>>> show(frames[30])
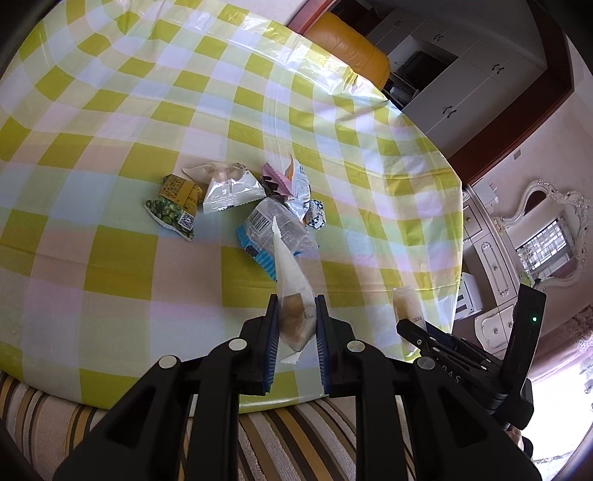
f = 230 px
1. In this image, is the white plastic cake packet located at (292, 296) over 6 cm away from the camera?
Yes.
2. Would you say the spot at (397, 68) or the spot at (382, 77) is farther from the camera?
The spot at (397, 68).
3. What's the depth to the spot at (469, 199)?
121.2 cm.
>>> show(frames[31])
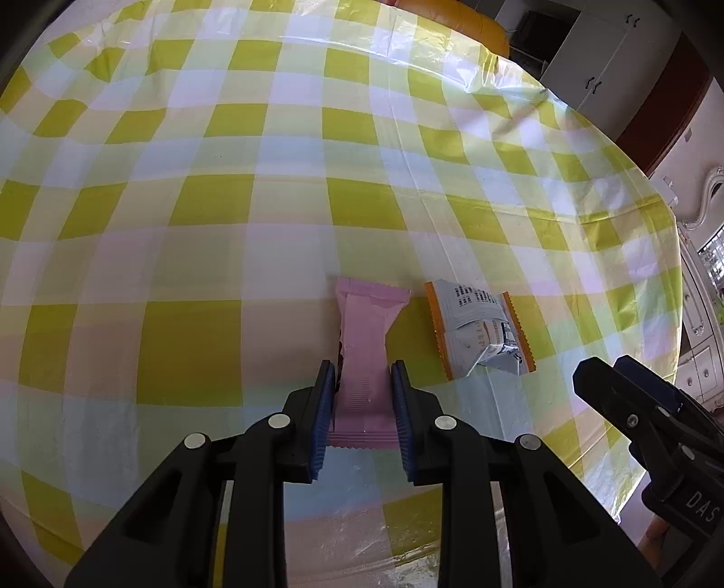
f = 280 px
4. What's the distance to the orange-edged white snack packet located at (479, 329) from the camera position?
13.7 cm.
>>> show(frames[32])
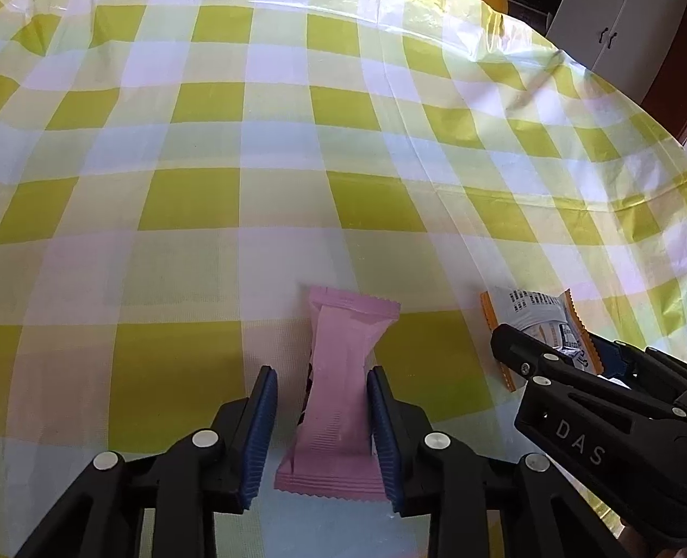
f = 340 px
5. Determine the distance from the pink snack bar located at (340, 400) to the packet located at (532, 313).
11.3 cm.
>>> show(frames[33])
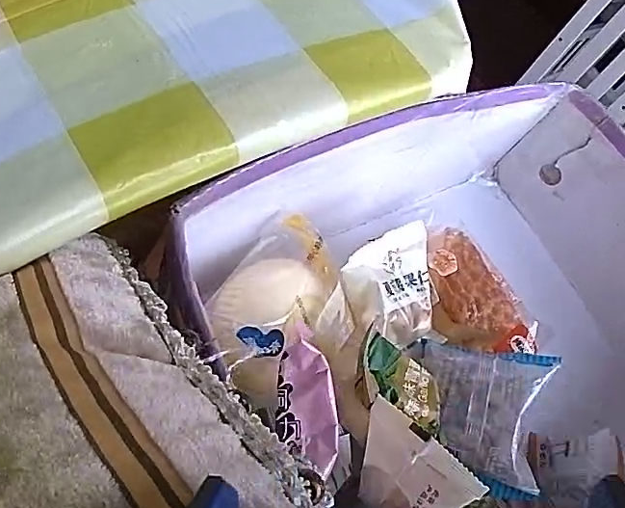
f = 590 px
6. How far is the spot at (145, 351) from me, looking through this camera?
17.6 cm.
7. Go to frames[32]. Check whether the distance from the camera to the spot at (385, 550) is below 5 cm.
No.
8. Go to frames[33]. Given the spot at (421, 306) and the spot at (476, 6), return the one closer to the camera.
The spot at (421, 306).
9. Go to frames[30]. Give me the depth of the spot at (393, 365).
6.9 cm.
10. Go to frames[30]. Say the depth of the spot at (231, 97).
32.7 cm.
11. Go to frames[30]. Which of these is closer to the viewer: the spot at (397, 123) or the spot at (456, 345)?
The spot at (456, 345).
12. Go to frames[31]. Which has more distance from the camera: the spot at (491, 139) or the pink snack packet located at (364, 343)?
The spot at (491, 139).
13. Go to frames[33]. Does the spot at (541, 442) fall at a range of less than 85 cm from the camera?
Yes.
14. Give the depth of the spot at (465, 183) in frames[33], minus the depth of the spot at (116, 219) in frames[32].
30.2 cm.
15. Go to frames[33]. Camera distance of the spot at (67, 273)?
19.3 cm.
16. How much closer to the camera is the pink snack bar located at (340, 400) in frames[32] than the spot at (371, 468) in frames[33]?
14.4 cm.
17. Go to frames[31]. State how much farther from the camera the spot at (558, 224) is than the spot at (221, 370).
16.2 cm.
